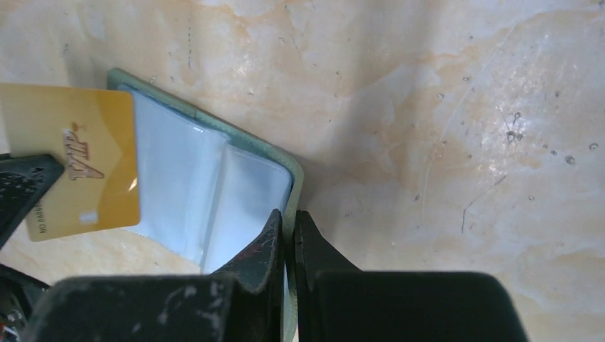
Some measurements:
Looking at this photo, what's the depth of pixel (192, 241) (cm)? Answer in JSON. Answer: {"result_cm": 19.1}
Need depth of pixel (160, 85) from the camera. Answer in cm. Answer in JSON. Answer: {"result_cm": 16.0}
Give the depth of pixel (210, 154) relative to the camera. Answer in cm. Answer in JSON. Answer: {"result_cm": 16.1}
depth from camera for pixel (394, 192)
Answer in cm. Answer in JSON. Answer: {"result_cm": 13.8}
